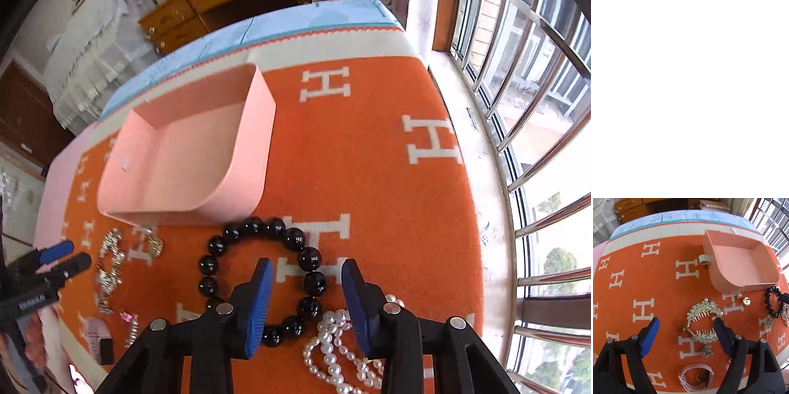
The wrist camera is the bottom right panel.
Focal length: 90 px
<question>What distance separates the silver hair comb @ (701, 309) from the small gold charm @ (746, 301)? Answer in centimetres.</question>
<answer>9.6 cm</answer>
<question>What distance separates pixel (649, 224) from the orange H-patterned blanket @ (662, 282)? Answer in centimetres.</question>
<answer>23.9 cm</answer>
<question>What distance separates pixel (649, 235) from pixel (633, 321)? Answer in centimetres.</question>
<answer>23.1 cm</answer>
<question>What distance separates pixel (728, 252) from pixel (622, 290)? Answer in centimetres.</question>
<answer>26.1 cm</answer>
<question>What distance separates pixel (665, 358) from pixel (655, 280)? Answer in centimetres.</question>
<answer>15.0 cm</answer>
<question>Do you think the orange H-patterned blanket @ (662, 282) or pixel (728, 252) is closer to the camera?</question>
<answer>The orange H-patterned blanket @ (662, 282)</answer>
